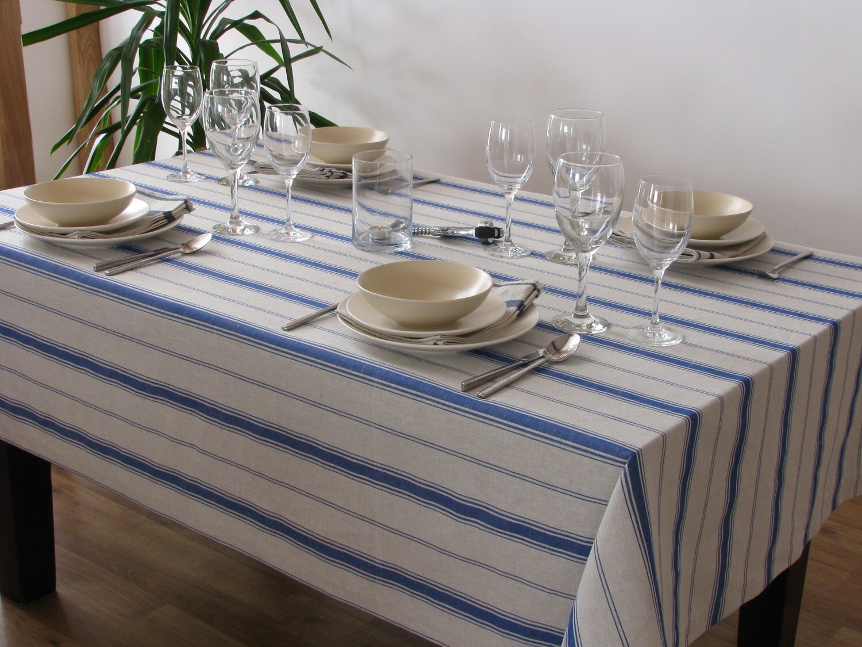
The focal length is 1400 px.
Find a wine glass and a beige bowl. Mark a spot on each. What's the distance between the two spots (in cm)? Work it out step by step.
Wine glass: at (587, 220), depth ≈ 174.9 cm
Beige bowl: at (425, 291), depth ≈ 184.7 cm
Difference across the image ≈ 22.1 cm
Depth difference = 184.7 - 174.9 = 9.8 cm
Straight-line distance = √(difference across the image² + depth difference²) = √(22.1² + 9.8²) = 24.2 cm
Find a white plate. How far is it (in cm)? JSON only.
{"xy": [497, 338], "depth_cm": 175.0}
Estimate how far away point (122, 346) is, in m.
1.96
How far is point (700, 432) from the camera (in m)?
1.61
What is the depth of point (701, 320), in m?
1.87
